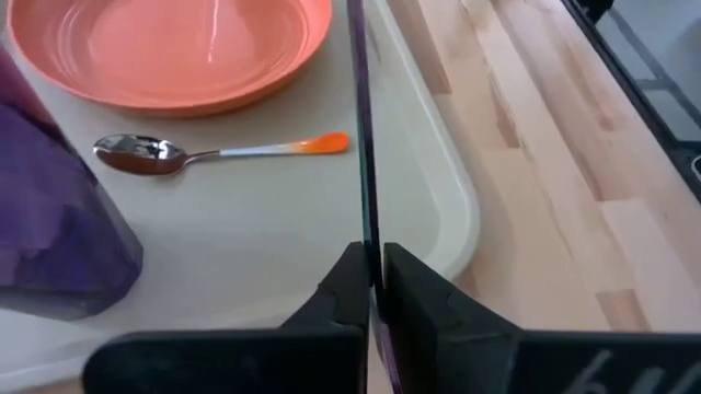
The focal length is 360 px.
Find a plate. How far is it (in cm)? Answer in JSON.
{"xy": [169, 58], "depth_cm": 30.0}
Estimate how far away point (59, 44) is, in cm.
28.4
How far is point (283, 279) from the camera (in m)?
0.223
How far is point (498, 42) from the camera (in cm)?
36.8
